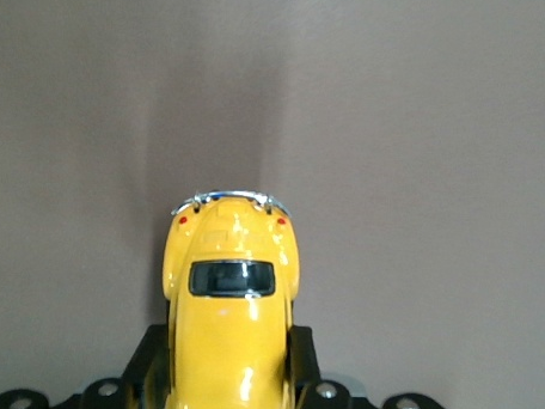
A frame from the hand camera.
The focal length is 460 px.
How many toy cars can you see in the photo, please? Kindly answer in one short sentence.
There is one toy car.

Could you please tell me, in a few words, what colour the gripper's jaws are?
Black.

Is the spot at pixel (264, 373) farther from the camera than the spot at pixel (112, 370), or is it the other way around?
the spot at pixel (112, 370)

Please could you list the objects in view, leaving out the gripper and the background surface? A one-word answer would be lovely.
Car

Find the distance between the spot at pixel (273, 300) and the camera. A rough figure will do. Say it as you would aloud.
fourteen centimetres

